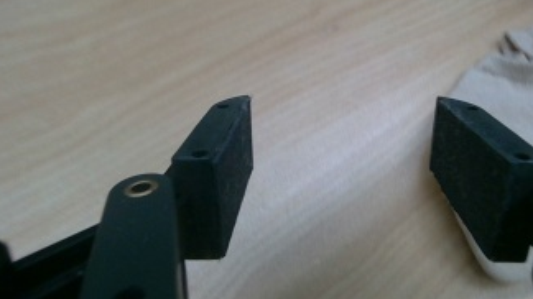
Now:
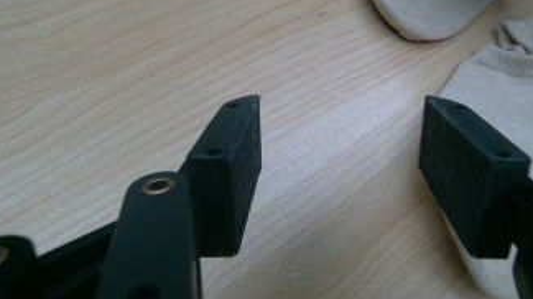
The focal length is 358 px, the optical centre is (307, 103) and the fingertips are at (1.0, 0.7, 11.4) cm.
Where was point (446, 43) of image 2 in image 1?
[453, 52]
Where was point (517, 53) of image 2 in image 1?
[519, 60]
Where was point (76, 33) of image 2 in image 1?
[113, 48]
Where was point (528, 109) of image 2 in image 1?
[531, 111]
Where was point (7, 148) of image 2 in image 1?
[55, 150]
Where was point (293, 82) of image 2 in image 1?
[311, 89]
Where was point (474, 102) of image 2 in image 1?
[483, 105]
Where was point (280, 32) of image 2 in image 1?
[298, 44]
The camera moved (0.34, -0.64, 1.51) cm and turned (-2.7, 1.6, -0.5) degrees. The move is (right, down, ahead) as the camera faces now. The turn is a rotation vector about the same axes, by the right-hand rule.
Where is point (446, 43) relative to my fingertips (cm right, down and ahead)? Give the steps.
In image 1: (453, 52)
Lens distortion: small
With the camera's turn undone = (453, 52) rotated by (2.7, -1.6, 0.5) degrees = (443, 37)
Shift in y = 37 - 43 = -6 px, too small to triangulate
Depth by eye ≈ 21.1 cm
Right of the camera = (x - centre x) × depth / focal length = (446 - 307) × 21.1 / 358 = 8.2 cm
Down from the camera = (y - centre y) × depth / focal length = (43 - 103) × 21.1 / 358 = -3.5 cm
Offset = (right, down, depth) - fingertips = (8.2, -3.5, 21.1) - (1.0, 0.7, 11.4) = (7.2, -4.2, 9.7) cm
Between the fingers? no
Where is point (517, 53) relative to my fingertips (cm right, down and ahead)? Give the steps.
In image 1: (519, 60)
Lens distortion: small
With the camera's turn undone = (519, 60) rotated by (2.7, -1.6, 0.5) degrees = (507, 45)
Shift in x = 507 - 517 = -10 px
Pixels from centre = 507 - 307 = 200 px
Depth = (focal length × move right - pixels from centre × move ahead) / shift = (358 × 0.34 - 200 × 1.51) / (-10) = (121.72 - 302) / (-10) = -180.28 / (-10) = 18.0 cm
Right of the camera = (x - centre x) × depth / focal length = (517 - 307) × 18.0 / 358 = 10.6 cm
Down from the camera = (y - centre y) × depth / focal length = (53 - 103) × 18.0 / 358 = -2.5 cm
Offset = (right, down, depth) - fingertips = (10.6, -2.5, 18.0) - (1.0, 0.7, 11.4) = (9.6, -3.2, 6.6) cm
Between the fingers? no
